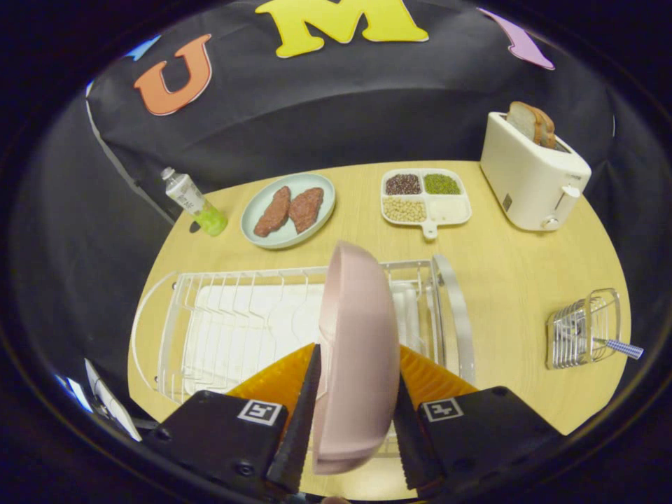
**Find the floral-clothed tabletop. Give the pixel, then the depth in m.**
not in this picture

**please estimate depth for the surface at (232, 410)
I need it in m.**
0.056 m

**Point to a bottle, then give the depth in m.**
(193, 202), 0.381 m

**Could you estimate how far the surface at (225, 388) is from the camera in m?**
0.267 m

**Please report the distance between the lens and the desk at (512, 267). I need it in m.**
0.277 m

